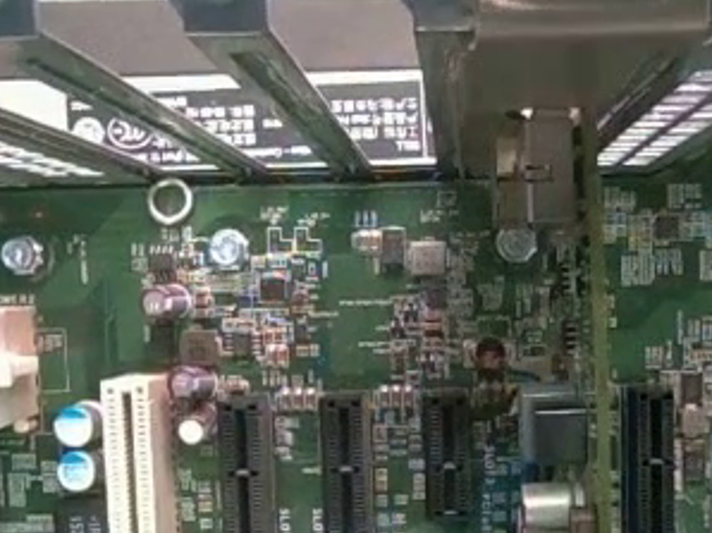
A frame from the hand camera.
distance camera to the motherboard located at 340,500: 19.1 cm.
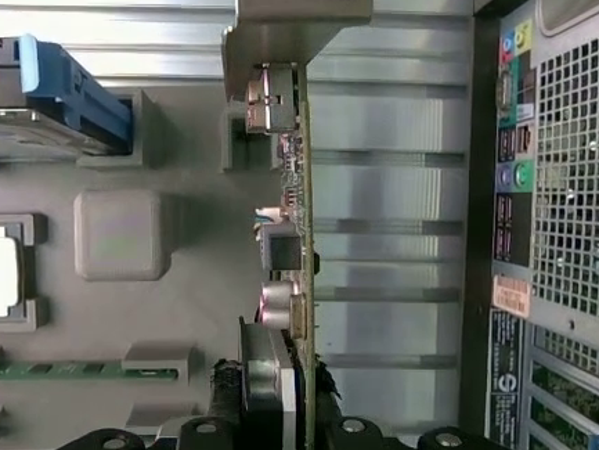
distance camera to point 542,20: 26.9 cm.
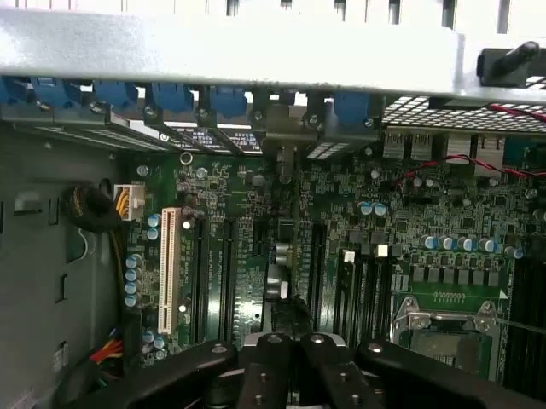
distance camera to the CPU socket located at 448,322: 23.4 cm.
